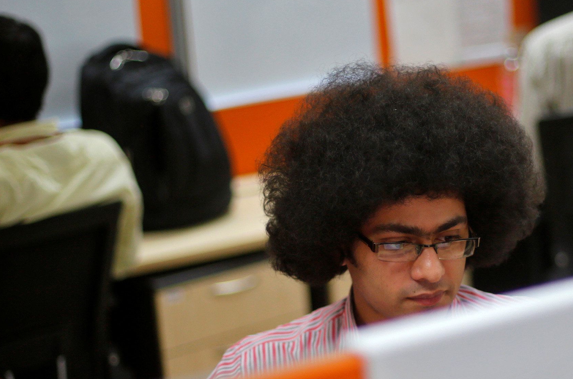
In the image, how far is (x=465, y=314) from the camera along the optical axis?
0.76m

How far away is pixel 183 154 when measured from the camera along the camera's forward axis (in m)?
2.75

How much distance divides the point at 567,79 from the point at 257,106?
907mm

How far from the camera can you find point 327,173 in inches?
56.4

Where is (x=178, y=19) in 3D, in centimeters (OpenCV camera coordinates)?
(-30, -47, 326)

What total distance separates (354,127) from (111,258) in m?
1.03

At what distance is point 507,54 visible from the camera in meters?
3.64

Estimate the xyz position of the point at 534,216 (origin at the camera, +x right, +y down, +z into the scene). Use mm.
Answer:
(336, 36, 1560)

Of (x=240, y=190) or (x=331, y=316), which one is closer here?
(x=331, y=316)

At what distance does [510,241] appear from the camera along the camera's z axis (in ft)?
5.05

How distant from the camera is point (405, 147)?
4.59ft

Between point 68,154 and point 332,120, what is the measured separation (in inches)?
41.2

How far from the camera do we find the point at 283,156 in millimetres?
1510

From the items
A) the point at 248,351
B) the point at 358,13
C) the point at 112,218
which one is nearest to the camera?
the point at 248,351

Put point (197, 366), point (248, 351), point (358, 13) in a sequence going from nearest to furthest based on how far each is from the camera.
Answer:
point (248, 351), point (197, 366), point (358, 13)

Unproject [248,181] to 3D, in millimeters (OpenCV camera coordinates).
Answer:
(-106, -22, 3283)

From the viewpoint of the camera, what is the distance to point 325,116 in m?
1.48

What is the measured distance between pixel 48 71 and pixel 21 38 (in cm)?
9

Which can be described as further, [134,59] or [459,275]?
[134,59]

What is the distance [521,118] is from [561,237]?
0.44 meters

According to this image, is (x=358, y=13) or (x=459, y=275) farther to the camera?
(x=358, y=13)

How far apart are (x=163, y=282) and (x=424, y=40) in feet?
4.02

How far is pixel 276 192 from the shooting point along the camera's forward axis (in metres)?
1.52
